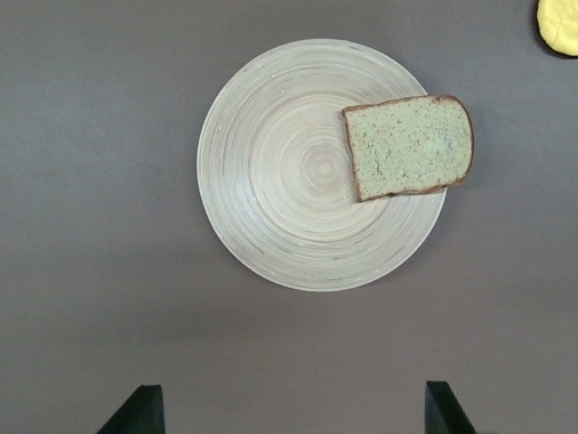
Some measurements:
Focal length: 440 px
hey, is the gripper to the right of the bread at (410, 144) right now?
no

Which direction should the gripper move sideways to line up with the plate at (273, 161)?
left

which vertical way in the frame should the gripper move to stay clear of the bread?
down

